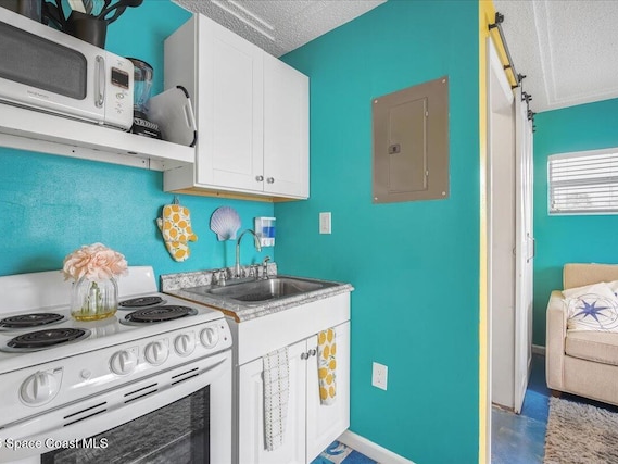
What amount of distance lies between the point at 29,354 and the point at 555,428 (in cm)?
272

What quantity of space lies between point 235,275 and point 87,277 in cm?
91

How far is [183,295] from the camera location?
1.50 m

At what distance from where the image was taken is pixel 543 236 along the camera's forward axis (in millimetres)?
3075

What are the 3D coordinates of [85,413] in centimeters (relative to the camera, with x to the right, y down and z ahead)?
(-60, 49, 80)

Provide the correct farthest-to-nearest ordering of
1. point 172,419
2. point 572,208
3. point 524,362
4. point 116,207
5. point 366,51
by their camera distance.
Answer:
1. point 572,208
2. point 524,362
3. point 366,51
4. point 116,207
5. point 172,419

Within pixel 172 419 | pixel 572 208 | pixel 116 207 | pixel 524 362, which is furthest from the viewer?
pixel 572 208

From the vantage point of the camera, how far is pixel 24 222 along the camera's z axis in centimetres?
119

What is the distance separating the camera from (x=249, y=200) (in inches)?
79.9

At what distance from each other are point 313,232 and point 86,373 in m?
1.39

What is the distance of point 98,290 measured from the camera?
111cm

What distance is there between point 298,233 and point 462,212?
104 cm

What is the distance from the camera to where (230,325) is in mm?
1224

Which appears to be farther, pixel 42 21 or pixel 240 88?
pixel 240 88

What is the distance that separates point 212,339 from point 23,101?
97 cm

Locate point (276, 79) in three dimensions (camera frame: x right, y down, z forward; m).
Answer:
(-0.19, -0.90, 1.79)

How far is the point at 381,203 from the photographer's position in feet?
5.50

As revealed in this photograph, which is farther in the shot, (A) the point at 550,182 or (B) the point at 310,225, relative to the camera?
(A) the point at 550,182

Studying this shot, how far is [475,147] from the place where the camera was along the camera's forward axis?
1381mm

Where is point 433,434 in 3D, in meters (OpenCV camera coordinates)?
(0.61, 0.99, 1.48)

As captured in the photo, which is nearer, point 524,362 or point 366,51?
point 366,51

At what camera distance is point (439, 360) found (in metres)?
1.47

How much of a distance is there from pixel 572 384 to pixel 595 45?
2352mm
